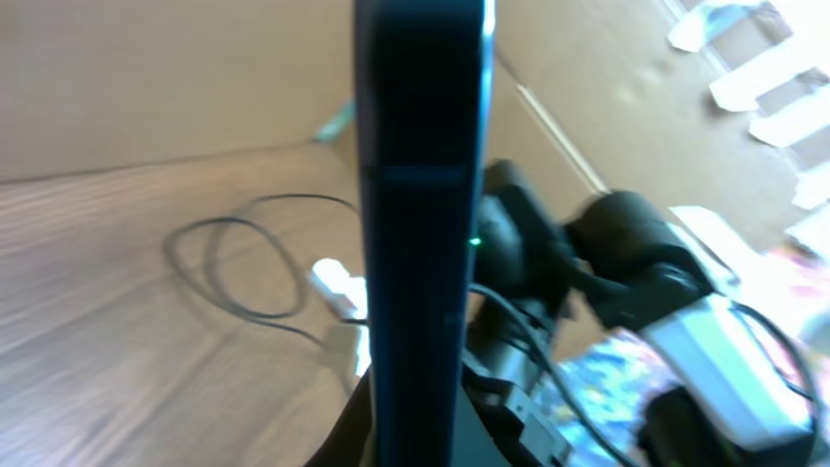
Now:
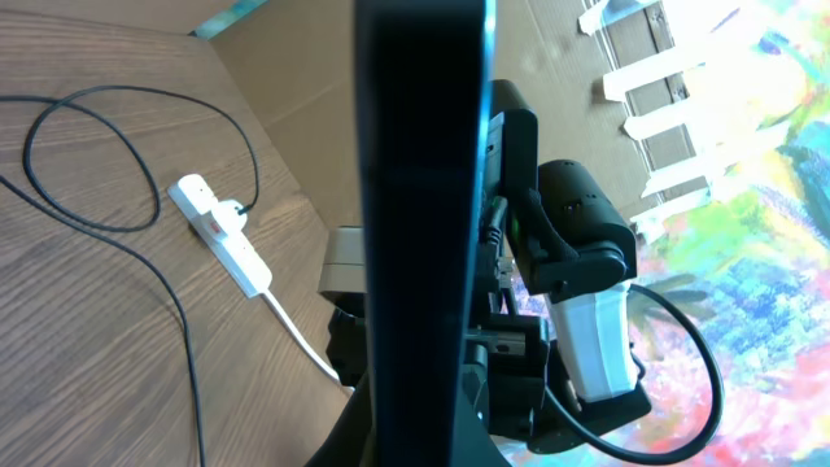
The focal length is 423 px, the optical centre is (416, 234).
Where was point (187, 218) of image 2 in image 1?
[323, 298]
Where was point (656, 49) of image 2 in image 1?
[773, 43]
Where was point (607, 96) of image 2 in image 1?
[721, 105]
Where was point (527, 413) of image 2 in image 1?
moved
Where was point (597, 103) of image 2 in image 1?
[715, 115]
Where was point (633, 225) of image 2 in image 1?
[793, 239]
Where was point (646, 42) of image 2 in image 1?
[757, 39]
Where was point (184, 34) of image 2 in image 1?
[308, 142]
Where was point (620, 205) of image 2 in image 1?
[770, 219]
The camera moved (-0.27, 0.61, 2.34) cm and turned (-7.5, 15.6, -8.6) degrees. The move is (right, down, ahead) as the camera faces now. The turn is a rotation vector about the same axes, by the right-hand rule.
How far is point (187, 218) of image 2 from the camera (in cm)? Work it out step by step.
Same point in image 1: (323, 298)
Lens distortion: small
Without the rotation = (323, 298) rotated by (7.5, -15.6, 8.6) degrees = (188, 221)
Disparity in y = 221 − 218 = 3 px, too small to triangulate
Estimated depth ≈ 61.3 cm
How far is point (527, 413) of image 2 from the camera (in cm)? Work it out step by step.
Same point in image 1: it moved, so can't triangulate
Estimated depth ≈ 20.1 cm
